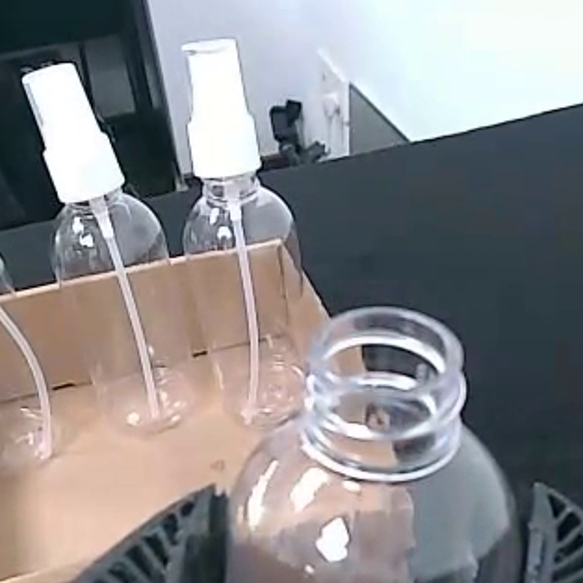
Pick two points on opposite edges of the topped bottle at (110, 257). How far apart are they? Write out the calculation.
Physical size: about 13.4 cm
Edges: (65, 64), (151, 431)
Apparent size = sqrt((151 - 65)^2 + (431 - 64)^2) = 377 px
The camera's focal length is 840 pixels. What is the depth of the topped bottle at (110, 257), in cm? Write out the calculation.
Depth = focal length * physical size / apparent size = 840 * 13.4 / 377 = 29.9 cm
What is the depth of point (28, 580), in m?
0.23
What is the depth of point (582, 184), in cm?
43.0
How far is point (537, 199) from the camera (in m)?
0.42
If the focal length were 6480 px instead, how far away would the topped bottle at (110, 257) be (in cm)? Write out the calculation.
Depth = focal length * physical size / apparent size = 6480 * 13.4 / 377 = 230.3 cm
